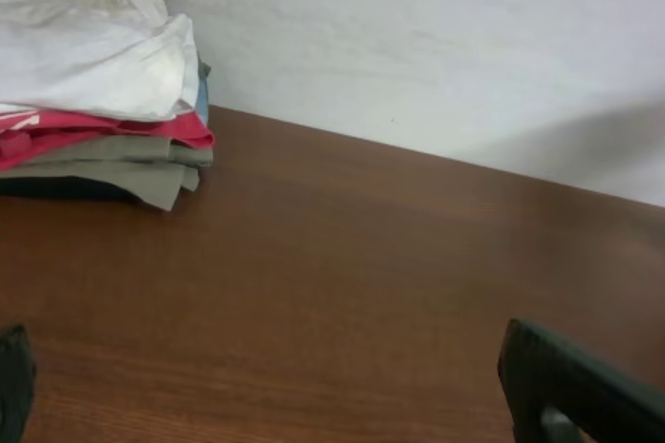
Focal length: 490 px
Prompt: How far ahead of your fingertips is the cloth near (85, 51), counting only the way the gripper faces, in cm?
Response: 32.2 cm.

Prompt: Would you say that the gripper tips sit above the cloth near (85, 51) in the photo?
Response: No.

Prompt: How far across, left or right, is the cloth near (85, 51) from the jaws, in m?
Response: Left by 0.151 m.

